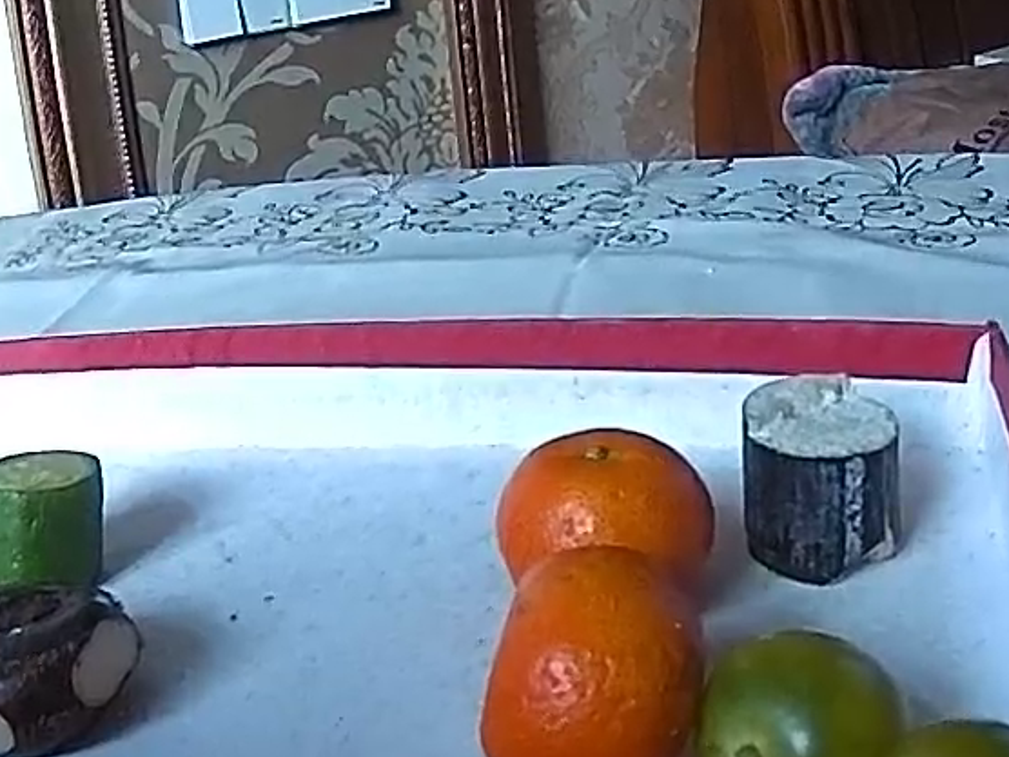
Distance, the dark bark-sided cylinder seen at x=817, y=447 to the shallow red-rimmed white tray seen at x=302, y=489? Roughly is fine. 14 cm
How long is the dark bark-sided cylinder seen at x=817, y=447? Roughly is fine. 5 cm
Find the true width of the dark bark-sided cylinder seen at x=817, y=447. Roughly is fine. 3 cm
